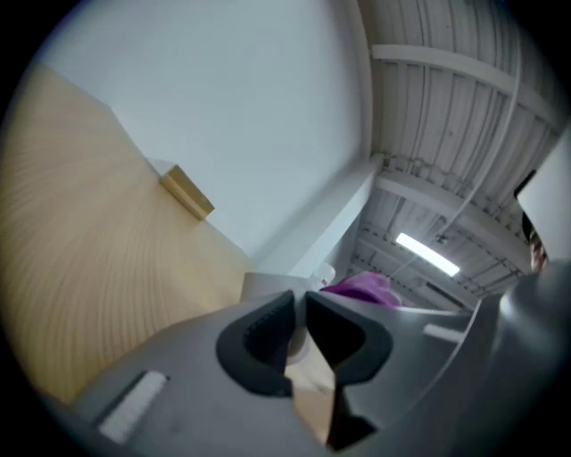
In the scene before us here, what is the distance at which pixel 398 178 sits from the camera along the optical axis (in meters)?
1.448

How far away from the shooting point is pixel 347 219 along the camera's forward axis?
1.398 metres

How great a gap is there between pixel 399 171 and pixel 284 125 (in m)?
1.761

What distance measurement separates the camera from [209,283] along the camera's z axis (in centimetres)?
19.9

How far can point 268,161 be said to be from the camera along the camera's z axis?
0.711 meters

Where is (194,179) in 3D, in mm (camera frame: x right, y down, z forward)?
(-419, -201, 491)

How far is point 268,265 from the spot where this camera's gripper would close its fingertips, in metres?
1.011

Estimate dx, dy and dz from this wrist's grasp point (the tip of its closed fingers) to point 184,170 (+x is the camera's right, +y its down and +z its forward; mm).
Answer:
(-449, -284, 331)

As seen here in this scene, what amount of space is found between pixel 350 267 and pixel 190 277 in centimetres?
442.4

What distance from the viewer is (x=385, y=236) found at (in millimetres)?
2593

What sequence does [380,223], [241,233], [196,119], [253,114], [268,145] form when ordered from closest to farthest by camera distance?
[196,119], [253,114], [268,145], [241,233], [380,223]

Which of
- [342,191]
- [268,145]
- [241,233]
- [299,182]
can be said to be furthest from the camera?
[342,191]

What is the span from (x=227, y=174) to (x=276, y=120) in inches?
15.49

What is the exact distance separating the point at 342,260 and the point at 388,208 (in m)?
1.614

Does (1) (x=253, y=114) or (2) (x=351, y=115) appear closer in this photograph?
(1) (x=253, y=114)

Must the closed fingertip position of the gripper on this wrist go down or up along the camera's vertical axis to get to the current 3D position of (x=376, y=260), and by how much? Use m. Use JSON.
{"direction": "down", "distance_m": 0.882}

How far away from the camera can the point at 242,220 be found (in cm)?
77.8

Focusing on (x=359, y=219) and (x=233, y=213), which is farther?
(x=359, y=219)

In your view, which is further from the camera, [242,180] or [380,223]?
[380,223]

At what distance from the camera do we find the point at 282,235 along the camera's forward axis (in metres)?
1.127

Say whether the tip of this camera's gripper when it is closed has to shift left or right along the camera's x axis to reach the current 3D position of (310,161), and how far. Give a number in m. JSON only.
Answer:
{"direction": "right", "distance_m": 0.133}

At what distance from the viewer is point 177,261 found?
0.167 metres

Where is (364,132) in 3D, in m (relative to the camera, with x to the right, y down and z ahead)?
(0.807, -1.047, 1.216)

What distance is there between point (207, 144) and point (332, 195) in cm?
113.2

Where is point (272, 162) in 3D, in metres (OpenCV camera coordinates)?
(-0.113, -0.369, 0.735)

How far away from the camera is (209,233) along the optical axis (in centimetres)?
46.6

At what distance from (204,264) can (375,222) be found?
3.049m
